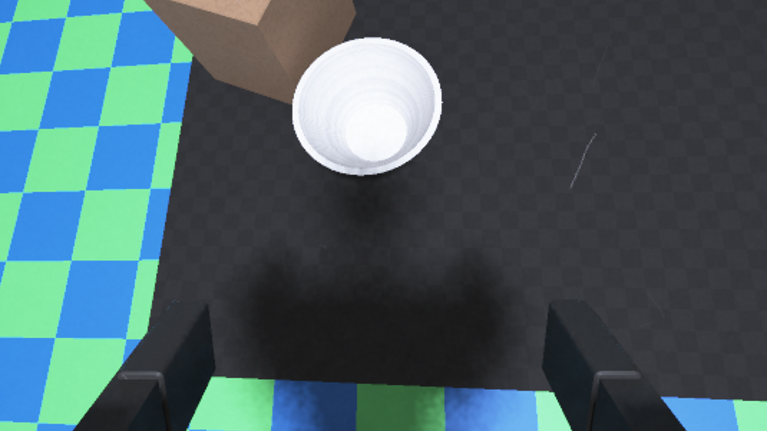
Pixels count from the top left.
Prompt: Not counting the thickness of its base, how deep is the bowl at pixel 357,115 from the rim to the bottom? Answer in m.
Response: 0.039

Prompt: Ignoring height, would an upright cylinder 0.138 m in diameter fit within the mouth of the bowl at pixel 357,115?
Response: no

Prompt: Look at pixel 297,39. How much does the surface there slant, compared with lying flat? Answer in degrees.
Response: 90

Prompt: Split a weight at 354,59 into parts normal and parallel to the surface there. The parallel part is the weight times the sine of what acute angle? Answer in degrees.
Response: 65

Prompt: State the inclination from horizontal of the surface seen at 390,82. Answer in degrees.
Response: 65

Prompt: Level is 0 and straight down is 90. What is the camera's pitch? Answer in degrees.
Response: 75

